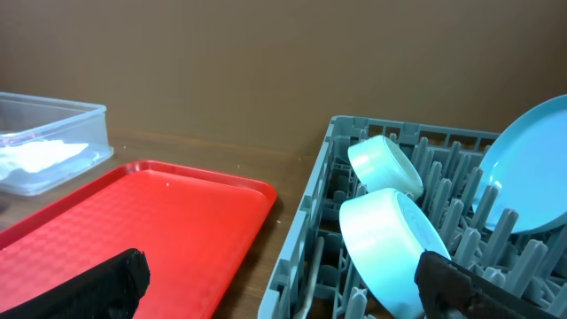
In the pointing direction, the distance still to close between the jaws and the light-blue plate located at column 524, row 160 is 28.3 cm.
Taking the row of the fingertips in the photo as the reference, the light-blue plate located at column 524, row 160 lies above it.
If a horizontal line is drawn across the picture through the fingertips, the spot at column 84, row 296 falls below it.
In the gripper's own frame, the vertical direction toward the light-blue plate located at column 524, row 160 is down.
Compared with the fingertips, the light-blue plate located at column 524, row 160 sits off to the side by 33.1 cm to the right.
